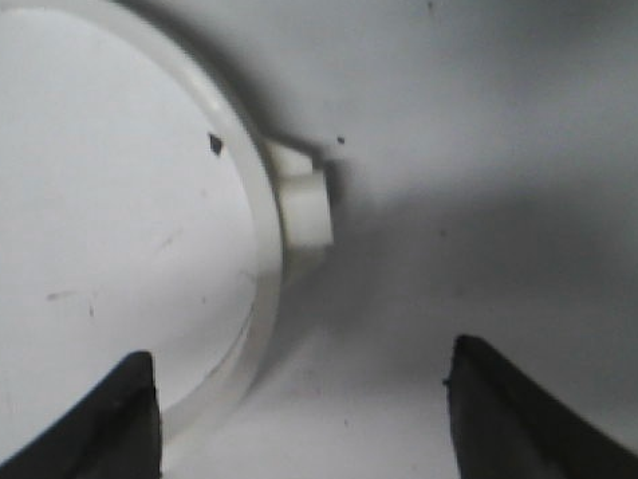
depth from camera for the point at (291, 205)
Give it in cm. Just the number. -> 16.6
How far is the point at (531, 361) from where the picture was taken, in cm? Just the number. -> 18.1
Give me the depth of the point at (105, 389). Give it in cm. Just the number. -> 9.7
